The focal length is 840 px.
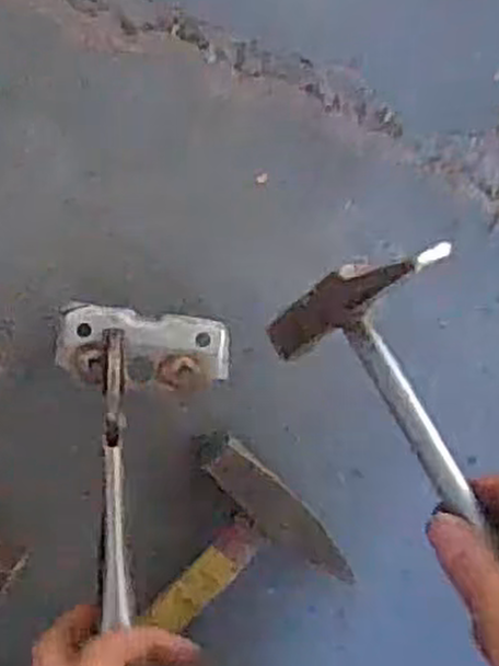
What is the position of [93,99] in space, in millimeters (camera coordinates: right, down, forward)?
(-88, -131, 465)

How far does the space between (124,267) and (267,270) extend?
8.5cm

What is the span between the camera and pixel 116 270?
1.604 feet

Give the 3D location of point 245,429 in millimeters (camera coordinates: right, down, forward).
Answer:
(-4, 59, 514)

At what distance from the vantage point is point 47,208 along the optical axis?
0.472 meters

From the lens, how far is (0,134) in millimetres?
455

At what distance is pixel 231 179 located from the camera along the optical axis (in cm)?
48.9

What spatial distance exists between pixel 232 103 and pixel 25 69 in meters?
0.117

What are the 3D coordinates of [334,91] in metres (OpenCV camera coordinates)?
(0.046, -0.137, 0.488)

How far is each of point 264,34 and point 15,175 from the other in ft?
0.526

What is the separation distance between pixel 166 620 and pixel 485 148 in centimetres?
33.2

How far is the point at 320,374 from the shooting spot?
51.5 centimetres

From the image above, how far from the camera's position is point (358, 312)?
378 millimetres

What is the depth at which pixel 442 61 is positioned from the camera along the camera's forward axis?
0.502m

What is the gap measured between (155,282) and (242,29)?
0.150 meters

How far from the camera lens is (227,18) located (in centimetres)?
47.0

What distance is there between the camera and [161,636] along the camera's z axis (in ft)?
1.166

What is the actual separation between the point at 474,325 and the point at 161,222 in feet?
0.646
